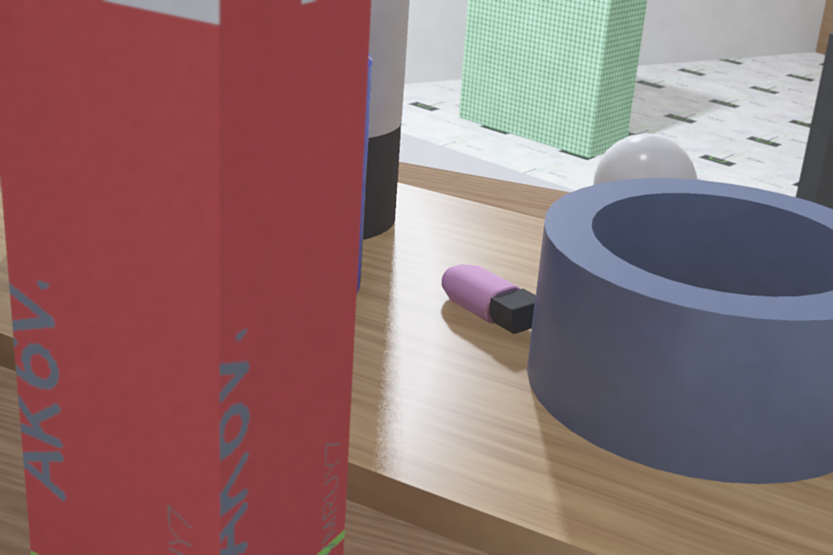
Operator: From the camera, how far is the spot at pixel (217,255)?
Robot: 17.2 cm
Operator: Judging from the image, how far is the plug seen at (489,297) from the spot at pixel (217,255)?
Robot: 21.8 cm
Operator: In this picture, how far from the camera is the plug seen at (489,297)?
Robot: 38.4 cm
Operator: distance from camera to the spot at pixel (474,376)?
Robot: 35.6 cm
